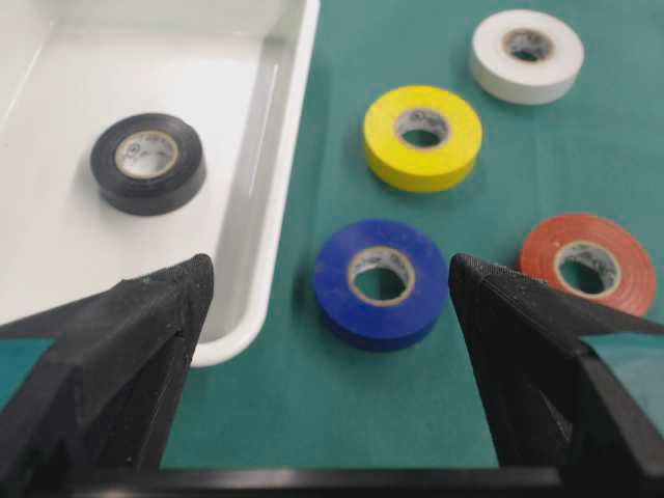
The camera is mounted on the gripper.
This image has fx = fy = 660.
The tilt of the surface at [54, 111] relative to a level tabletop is 1 deg.
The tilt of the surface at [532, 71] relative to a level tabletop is 1 deg.
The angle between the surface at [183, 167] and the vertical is 85 deg.
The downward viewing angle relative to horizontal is 59 deg.
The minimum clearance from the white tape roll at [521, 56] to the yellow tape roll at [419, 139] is 3cm.
